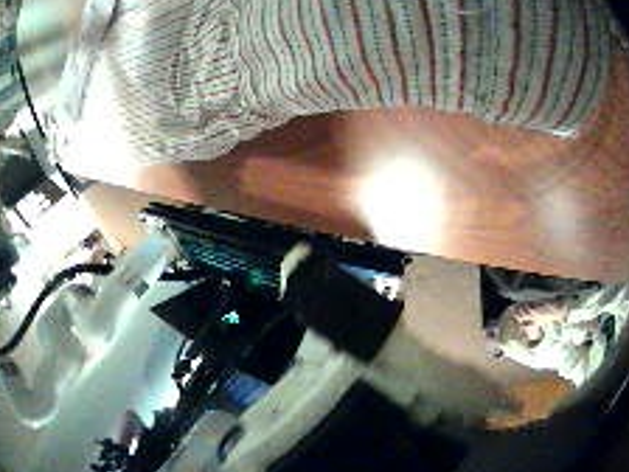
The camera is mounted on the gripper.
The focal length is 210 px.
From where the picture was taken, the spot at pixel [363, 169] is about 13.0 centimetres away.
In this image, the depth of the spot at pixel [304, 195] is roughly 16.1 centimetres.
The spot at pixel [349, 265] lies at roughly 29.5 centimetres from the camera.
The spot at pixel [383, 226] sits 15.8 centimetres from the camera.
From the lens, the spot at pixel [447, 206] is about 12.8 centimetres away.
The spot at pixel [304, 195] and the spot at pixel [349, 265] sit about 16.2 centimetres from each other.
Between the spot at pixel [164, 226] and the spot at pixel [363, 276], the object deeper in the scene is the spot at pixel [164, 226].
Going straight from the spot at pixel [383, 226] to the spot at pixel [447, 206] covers 4.8 centimetres.
